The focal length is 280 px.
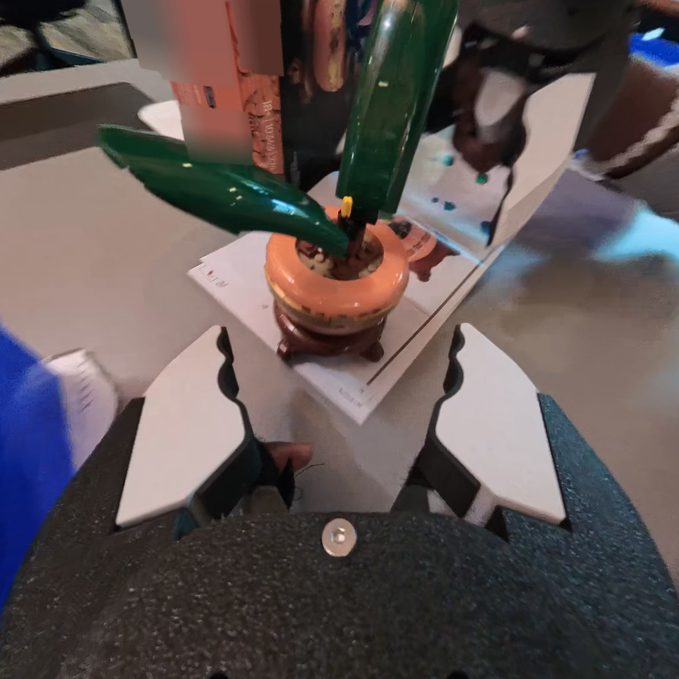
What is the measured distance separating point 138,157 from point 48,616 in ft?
0.293

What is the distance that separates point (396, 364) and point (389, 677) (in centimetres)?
17.3

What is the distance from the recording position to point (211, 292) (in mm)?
218

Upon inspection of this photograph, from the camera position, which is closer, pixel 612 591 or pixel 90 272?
pixel 612 591

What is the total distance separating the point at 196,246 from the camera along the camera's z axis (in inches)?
9.50

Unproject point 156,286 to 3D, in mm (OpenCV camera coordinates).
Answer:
(-139, -40, 216)

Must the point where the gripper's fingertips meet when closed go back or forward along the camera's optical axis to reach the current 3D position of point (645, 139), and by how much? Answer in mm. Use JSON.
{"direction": "forward", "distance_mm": 76}

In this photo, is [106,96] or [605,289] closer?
[605,289]

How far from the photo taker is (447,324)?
0.229 meters

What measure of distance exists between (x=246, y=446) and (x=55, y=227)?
29.1 cm

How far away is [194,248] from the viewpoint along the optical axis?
24.0 cm

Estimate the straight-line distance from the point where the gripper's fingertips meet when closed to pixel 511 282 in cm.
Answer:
20.3

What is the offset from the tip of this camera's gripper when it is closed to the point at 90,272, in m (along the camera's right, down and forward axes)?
(-0.188, -0.042, 0.071)

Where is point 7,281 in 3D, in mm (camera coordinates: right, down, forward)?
(-236, -41, 203)

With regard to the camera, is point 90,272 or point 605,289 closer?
point 90,272

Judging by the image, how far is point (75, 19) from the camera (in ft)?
7.245

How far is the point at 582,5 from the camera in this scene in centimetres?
14.6

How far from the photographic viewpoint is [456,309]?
238 millimetres

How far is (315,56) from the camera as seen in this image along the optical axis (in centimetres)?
21.2

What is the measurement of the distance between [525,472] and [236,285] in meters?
0.215

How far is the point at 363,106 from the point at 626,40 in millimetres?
148

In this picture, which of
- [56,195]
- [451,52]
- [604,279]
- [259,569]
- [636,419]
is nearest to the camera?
[259,569]

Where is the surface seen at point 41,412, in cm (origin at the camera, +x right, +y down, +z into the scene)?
(-15.2, 3.7, 14.5)

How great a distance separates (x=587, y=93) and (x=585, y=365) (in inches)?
7.02

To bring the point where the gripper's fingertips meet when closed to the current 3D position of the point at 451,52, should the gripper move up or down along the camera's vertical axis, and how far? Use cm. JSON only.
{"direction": "up", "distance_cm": 16.0}

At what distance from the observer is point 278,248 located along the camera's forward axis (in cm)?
14.8

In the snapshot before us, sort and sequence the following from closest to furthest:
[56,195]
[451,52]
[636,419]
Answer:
[451,52] → [636,419] → [56,195]
